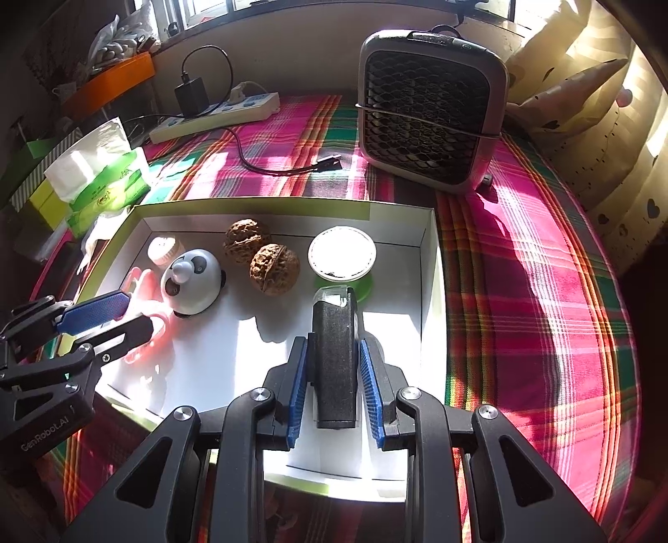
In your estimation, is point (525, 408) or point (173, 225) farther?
point (173, 225)

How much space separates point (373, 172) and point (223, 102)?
0.340 metres

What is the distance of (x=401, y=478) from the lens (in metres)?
0.094

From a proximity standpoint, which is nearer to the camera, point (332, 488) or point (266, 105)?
point (332, 488)

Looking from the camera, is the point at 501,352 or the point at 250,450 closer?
the point at 250,450

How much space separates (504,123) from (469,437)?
1.569ft

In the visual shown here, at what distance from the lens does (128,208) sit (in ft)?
0.722

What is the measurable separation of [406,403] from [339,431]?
0.053 metres

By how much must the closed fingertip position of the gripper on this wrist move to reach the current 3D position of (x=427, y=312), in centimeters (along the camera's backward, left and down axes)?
(-0.2, -5.0, -1.9)

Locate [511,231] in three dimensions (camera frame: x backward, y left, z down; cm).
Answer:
(-17.6, -15.2, -4.1)

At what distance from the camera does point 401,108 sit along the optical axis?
0.515 ft

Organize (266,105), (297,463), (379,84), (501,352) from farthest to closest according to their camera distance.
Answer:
(266,105), (379,84), (501,352), (297,463)

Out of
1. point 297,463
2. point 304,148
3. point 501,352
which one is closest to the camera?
point 297,463

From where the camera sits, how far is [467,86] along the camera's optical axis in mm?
116

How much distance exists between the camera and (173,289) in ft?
0.463

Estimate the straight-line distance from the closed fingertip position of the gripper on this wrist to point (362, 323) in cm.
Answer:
2.3

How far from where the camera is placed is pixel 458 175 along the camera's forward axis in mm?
172

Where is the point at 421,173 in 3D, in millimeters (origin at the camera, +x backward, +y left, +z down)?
(-189, -73, -88)

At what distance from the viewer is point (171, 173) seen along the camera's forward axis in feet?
0.861

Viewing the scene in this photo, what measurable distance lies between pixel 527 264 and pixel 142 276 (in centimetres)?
28.8

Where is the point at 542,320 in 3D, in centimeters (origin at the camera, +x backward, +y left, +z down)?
(-13.1, -14.5, 2.8)

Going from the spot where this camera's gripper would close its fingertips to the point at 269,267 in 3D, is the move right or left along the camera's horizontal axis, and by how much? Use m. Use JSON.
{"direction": "left", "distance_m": 0.035}

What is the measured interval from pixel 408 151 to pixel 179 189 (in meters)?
0.235

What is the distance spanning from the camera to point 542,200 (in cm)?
20.1

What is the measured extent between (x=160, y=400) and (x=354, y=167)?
0.242 m

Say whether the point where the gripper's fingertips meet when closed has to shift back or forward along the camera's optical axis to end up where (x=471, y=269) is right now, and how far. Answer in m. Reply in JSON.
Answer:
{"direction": "forward", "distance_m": 0.028}

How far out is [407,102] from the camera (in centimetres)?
15.1
